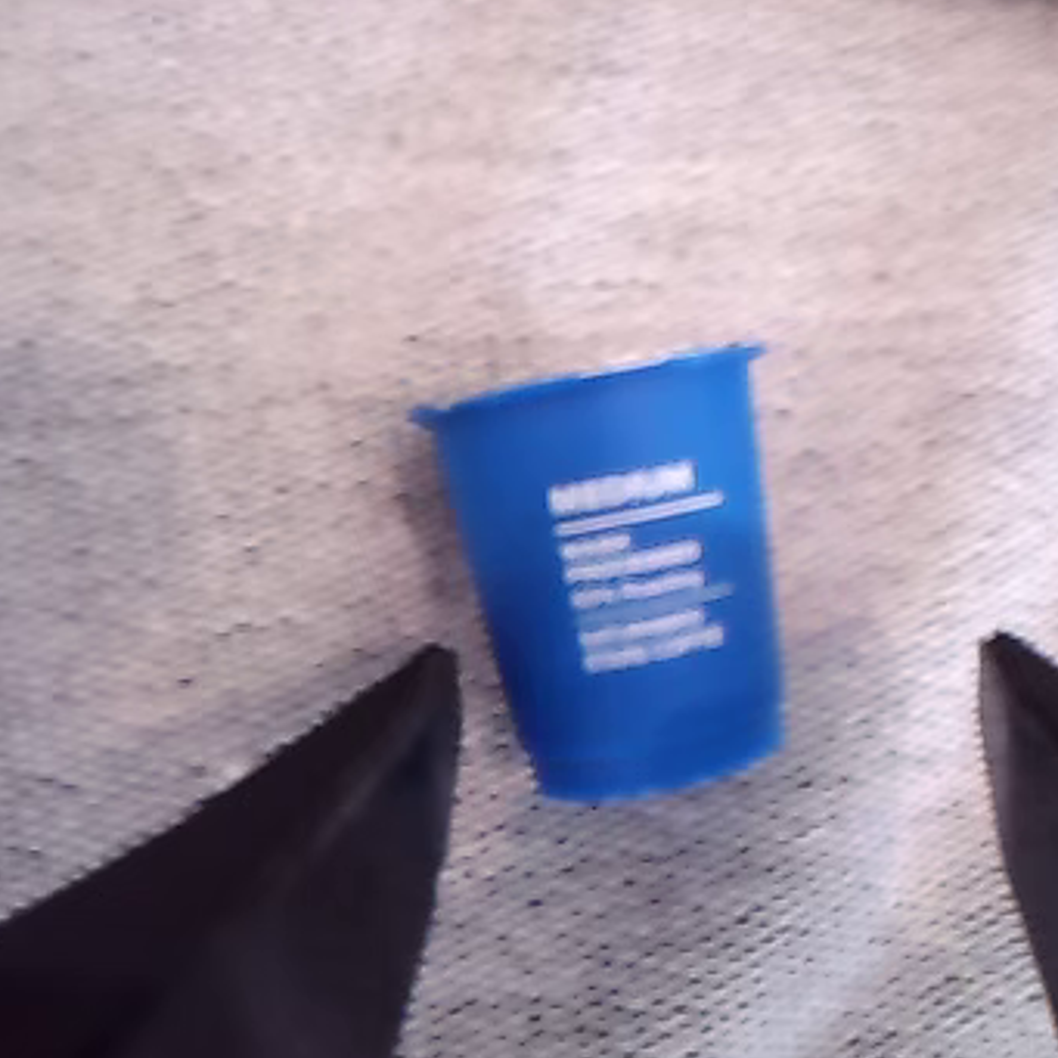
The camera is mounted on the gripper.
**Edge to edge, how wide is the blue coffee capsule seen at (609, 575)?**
2.6 cm

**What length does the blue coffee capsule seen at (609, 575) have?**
3.7 cm

